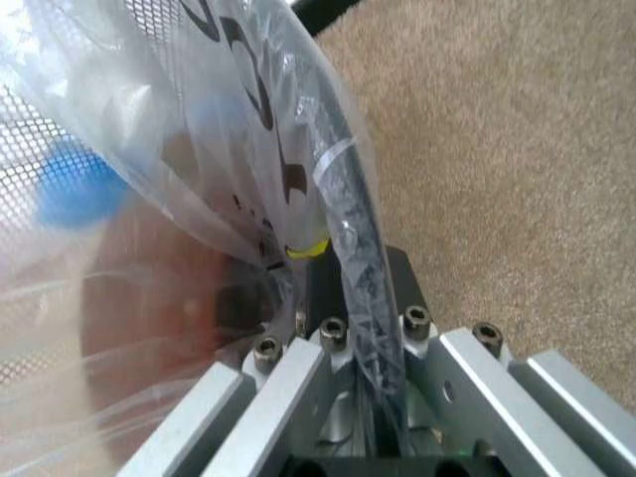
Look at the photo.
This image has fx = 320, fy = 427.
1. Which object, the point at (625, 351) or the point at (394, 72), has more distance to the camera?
the point at (394, 72)
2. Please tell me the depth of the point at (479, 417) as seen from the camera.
0.07 metres
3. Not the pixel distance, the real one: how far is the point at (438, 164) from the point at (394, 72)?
0.11 metres
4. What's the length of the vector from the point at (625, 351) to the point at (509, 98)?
0.20 metres
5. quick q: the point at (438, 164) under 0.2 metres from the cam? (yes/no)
no
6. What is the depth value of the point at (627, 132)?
0.28 metres
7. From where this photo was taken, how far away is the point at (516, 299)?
0.30 metres
